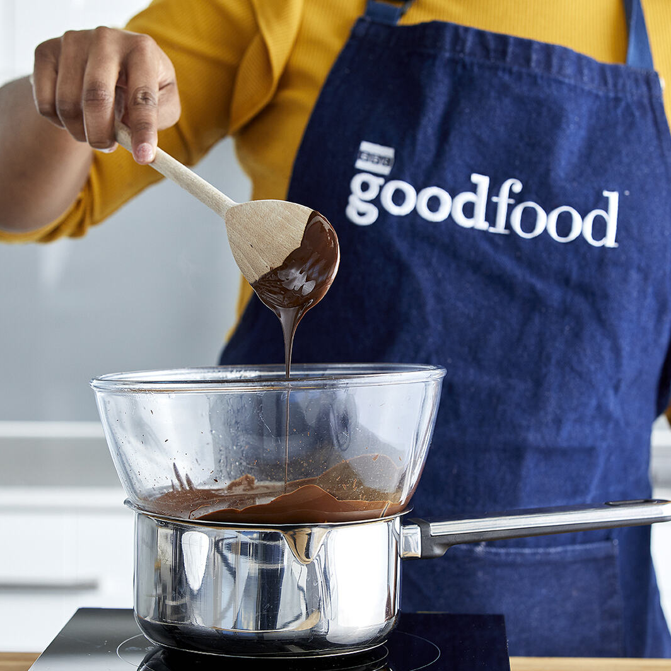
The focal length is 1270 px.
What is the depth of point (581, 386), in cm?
106.0
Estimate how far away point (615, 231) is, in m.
1.06
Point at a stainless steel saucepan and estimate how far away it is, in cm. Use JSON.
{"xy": [312, 576], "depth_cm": 72.1}
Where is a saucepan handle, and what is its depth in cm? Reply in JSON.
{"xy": [526, 525], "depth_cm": 75.3}
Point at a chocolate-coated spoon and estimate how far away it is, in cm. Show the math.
Pixel: (259, 229)
Opposite edges: (115, 132), (334, 277)
Span in the image = √((334 - 115)² + (277 - 132)²) = 263 px
Actual span ≈ 17.1 cm
Distance from the camera = focal length · actual span / span in the image = 1270 · 17.1 / 263 = 82.6 cm
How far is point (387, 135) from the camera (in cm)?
106.1
